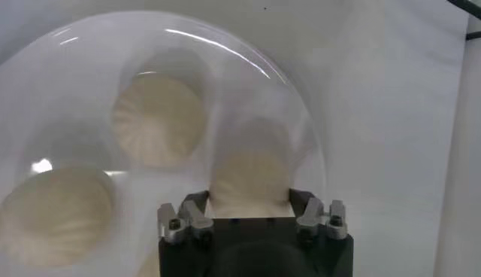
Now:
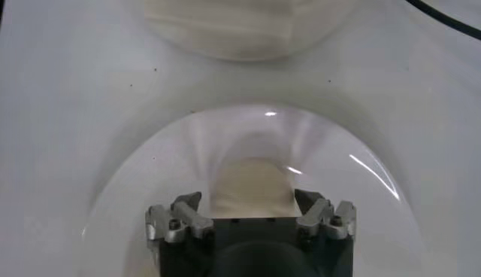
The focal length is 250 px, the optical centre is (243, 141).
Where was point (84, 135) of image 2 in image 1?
out of view
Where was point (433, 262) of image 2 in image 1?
[340, 197]
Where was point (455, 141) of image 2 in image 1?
[385, 87]
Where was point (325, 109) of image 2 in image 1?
[259, 35]
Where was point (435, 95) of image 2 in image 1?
[375, 37]
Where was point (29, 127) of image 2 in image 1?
out of view
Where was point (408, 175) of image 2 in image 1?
[333, 115]
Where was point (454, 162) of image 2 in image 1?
[379, 108]
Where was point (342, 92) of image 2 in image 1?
[280, 20]
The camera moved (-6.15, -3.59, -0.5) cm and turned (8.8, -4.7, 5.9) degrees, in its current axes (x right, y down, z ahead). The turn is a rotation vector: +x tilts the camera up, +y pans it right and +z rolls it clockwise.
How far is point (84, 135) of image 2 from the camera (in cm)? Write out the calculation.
In image 1: out of view, so can't triangulate
Depth by eye: about 25.3 cm
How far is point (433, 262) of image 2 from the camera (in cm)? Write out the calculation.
In image 1: (340, 197)
Lens distortion: small
With the camera's turn undone = (340, 197) rotated by (-8.8, 4.7, -5.9) degrees = (377, 230)
Shift in x = 377 - 433 = -56 px
Pixels from centre = 377 - 243 = 134 px
Depth = (focal length * move right - pixels from centre * move ahead) / shift = (250 * (-6.15) - 134 * (-0.5)) / (-56) = (-1537.5 - (-67)) / (-56) = -1470.5 / (-56) = 26.3 cm
